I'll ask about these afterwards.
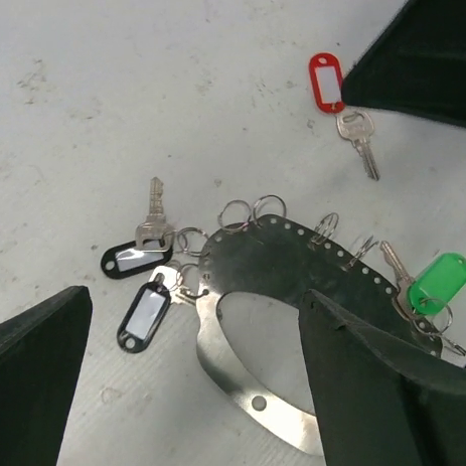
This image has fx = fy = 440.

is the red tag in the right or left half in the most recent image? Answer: right
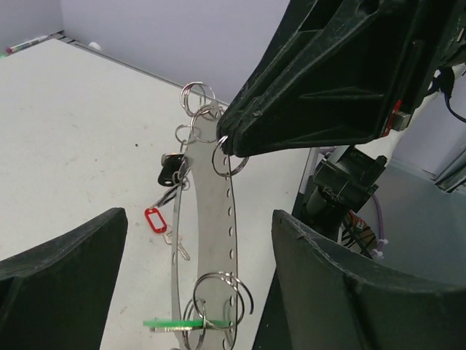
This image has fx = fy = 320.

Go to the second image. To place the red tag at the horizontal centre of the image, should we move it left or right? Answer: right
